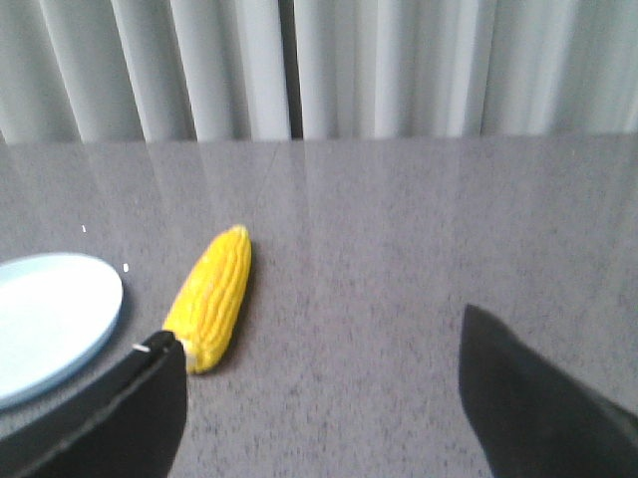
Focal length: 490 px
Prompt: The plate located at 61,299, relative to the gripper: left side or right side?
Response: Left

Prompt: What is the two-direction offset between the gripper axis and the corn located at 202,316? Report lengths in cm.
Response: 8.9 cm left, then 12.1 cm down

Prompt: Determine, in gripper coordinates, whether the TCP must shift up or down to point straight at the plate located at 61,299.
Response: Down

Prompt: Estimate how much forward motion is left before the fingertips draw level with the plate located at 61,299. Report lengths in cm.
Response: 30.9 cm

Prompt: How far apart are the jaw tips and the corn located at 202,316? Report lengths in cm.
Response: 27.0 cm

